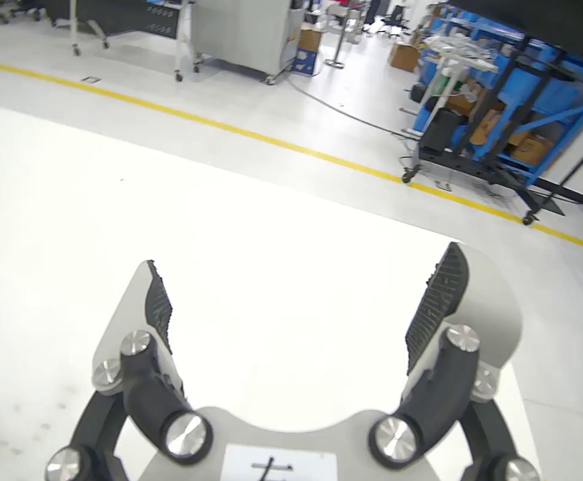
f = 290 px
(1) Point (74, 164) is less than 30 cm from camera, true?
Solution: No.
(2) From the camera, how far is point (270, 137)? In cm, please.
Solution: 207.7 cm.
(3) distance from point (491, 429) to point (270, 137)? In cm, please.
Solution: 216.4 cm.
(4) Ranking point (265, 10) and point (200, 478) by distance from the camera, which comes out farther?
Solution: Point (265, 10).
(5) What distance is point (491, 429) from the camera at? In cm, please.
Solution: 7.2 cm.
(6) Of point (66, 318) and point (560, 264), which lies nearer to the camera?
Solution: Point (66, 318).
